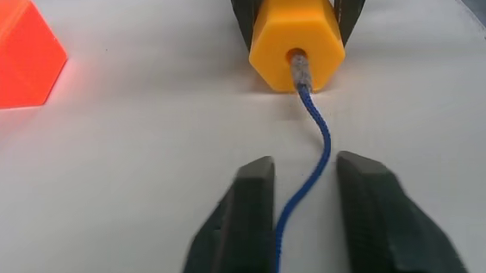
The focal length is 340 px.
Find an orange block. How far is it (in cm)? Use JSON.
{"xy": [26, 52], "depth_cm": 12.0}
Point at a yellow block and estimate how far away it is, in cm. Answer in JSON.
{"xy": [297, 48], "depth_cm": 10.8}
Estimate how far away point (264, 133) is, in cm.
11.4
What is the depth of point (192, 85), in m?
0.131
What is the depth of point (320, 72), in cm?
11.6
